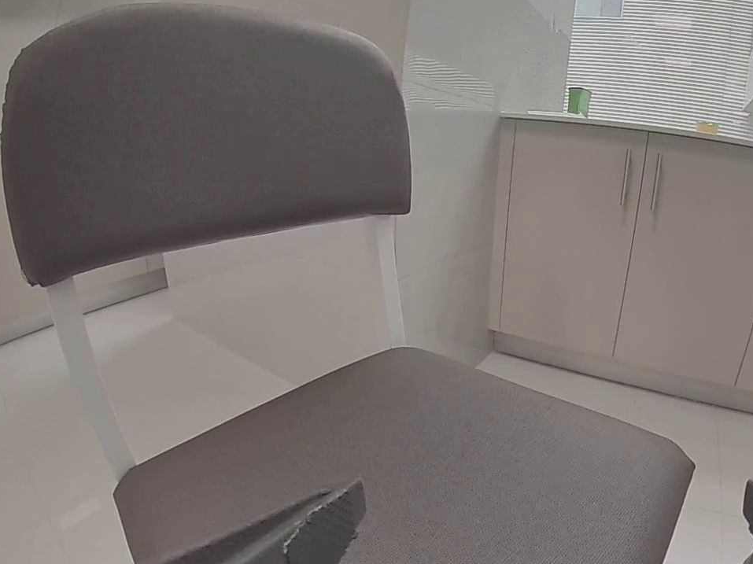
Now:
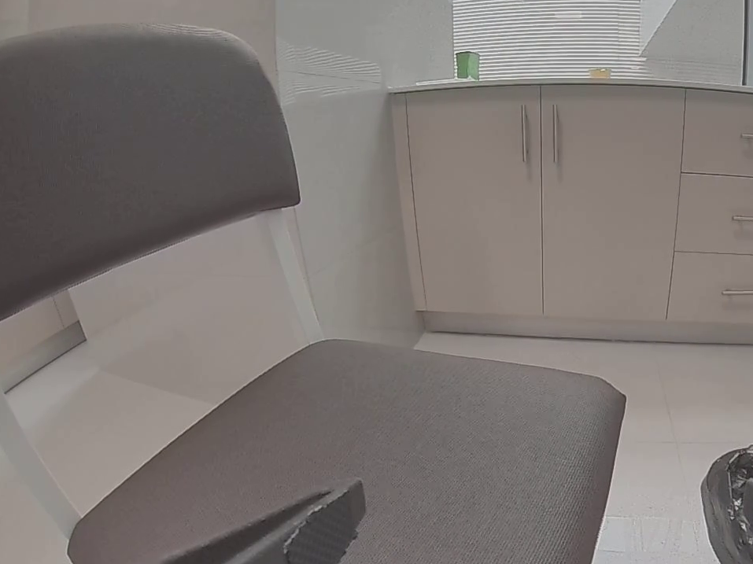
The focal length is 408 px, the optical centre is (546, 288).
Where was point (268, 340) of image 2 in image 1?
[344, 331]
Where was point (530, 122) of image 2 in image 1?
[633, 167]
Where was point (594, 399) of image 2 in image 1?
[665, 462]
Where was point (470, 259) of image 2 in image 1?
[550, 290]
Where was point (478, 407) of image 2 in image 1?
[550, 448]
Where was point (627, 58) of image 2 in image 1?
[731, 113]
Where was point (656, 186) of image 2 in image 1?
[748, 249]
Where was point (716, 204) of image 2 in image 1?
out of view
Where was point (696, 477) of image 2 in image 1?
[739, 553]
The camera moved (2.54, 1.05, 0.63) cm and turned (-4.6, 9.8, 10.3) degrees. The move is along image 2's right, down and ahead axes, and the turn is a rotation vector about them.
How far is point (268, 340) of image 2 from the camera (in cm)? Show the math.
Same point in image 1: (344, 331)
Lens distortion: too large to triangulate
Depth ≈ 79.5 cm
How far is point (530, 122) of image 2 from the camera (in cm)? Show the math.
Same point in image 1: (633, 167)
Lens distortion: small
With the camera's turn undone = (633, 167) rotated by (4.6, -9.8, -10.3) degrees = (538, 125)
Parallax in x = 538 - 530 = 8 px, too small to triangulate
Depth ≈ 102.5 cm
